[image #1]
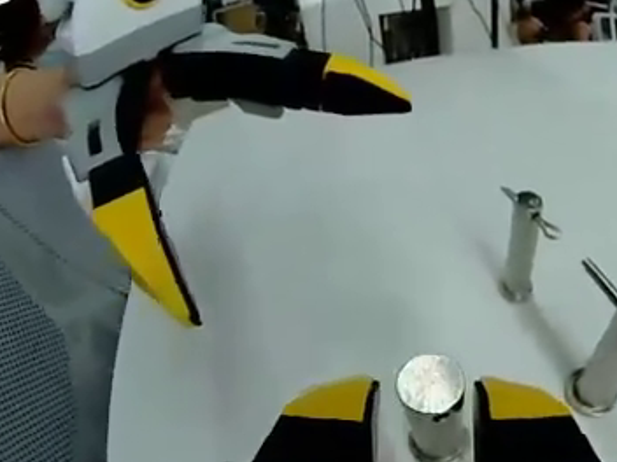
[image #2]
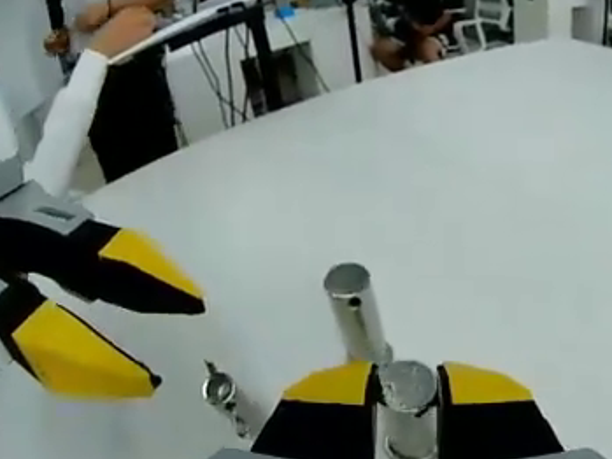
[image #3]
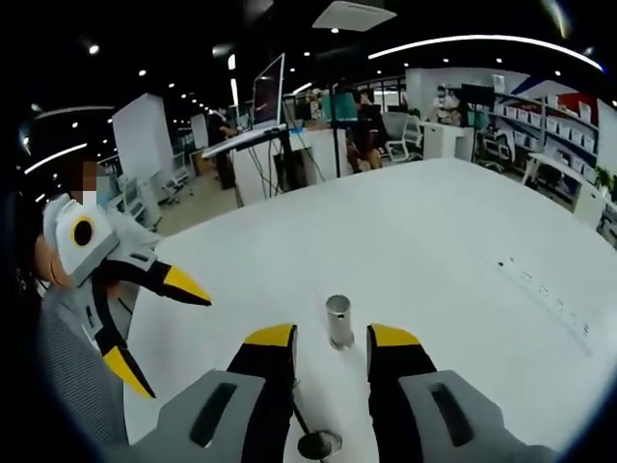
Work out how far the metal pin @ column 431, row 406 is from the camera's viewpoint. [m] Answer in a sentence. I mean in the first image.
Its depth is about 0.086 m.
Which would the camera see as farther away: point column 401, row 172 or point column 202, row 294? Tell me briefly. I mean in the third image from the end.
Point column 401, row 172, by depth.
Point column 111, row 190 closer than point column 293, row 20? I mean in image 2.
yes
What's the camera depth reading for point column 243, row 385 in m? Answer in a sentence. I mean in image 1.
Its depth is about 0.184 m.
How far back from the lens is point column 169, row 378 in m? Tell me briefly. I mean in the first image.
Around 0.199 m.
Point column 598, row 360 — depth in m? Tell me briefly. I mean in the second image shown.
Roughly 0.142 m from the viewpoint.
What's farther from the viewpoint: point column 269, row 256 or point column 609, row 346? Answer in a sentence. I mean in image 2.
The farther one is point column 269, row 256.
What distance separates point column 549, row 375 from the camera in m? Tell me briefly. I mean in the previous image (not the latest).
Approximately 0.148 m.
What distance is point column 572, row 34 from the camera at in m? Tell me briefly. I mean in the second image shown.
Around 2.463 m.
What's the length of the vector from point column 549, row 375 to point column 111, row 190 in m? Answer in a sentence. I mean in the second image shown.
That's roughly 0.522 m.
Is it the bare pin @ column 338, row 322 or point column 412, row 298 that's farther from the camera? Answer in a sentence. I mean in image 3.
I'd go with point column 412, row 298.
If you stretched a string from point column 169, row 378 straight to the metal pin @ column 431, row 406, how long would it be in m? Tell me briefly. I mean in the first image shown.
Roughly 0.168 m in a straight line.
